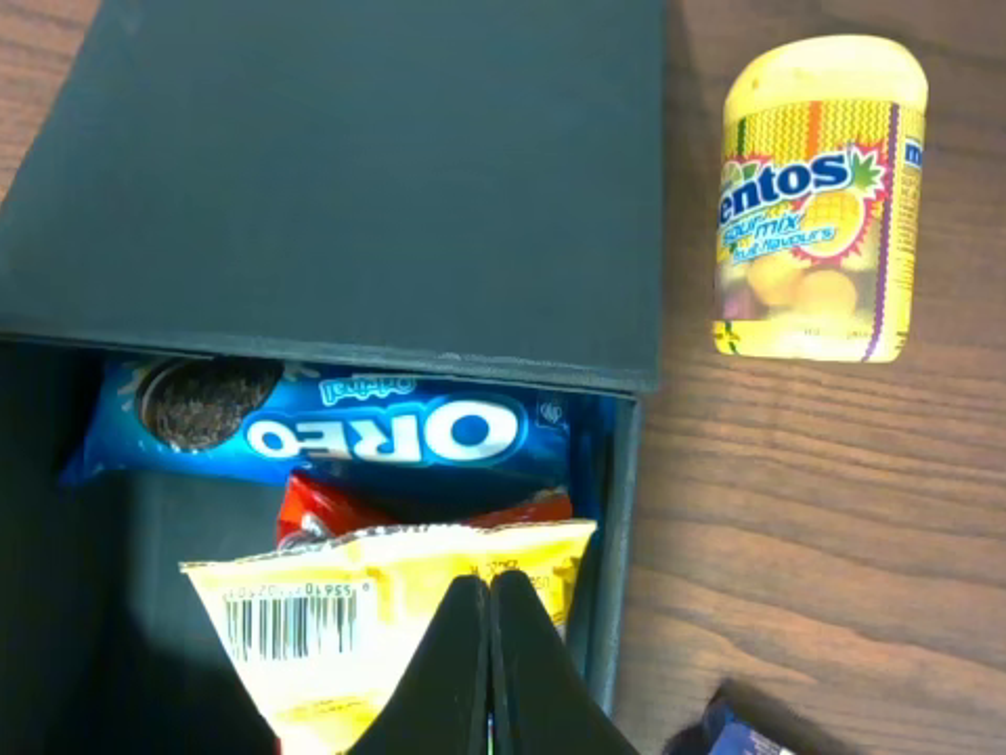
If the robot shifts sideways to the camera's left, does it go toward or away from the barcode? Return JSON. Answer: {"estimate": "toward"}
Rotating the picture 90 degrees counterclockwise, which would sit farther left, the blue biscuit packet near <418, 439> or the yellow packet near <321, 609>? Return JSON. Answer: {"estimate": "the blue biscuit packet"}
